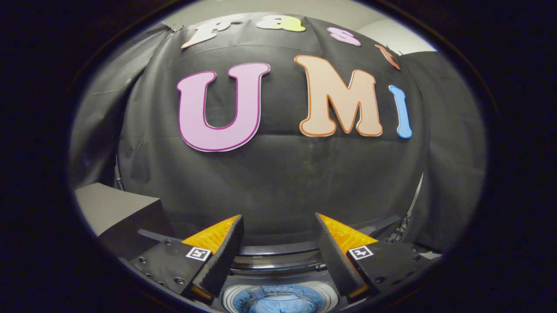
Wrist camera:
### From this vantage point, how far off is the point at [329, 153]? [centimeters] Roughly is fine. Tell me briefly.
Seen from the camera, the point at [329, 153] lies at a depth of 39 cm.

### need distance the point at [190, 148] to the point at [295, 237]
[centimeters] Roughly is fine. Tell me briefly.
The point at [295, 237] lies at a distance from the point at [190, 148] of about 48 cm.

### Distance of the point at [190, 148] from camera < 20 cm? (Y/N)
N

